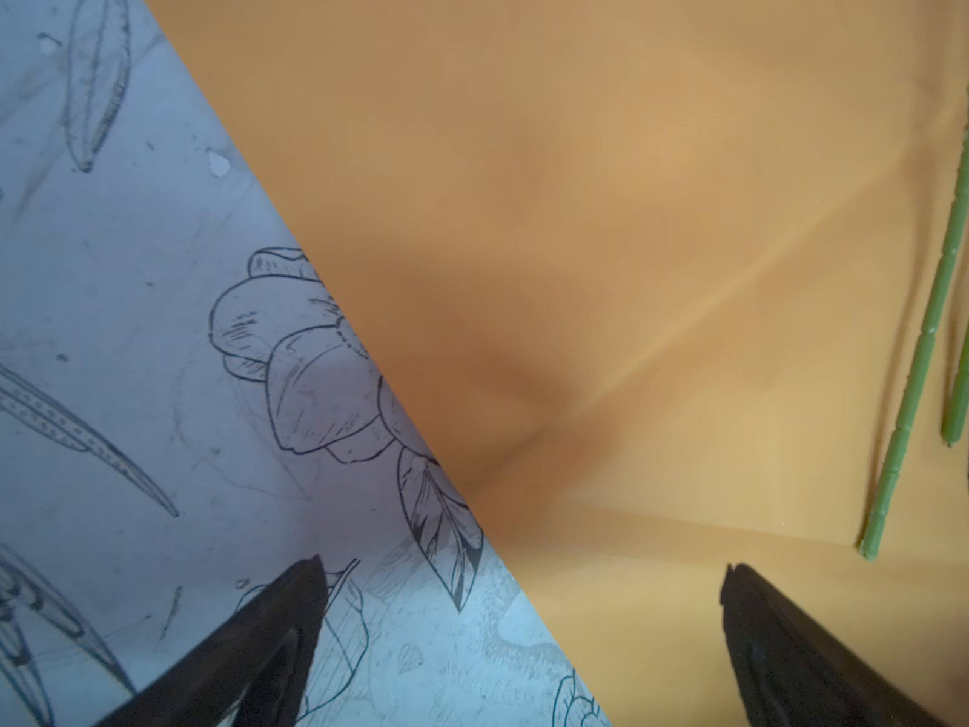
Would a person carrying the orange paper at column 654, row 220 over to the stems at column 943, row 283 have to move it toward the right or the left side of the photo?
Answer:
right
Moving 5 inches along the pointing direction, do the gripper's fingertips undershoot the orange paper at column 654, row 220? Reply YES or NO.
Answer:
NO
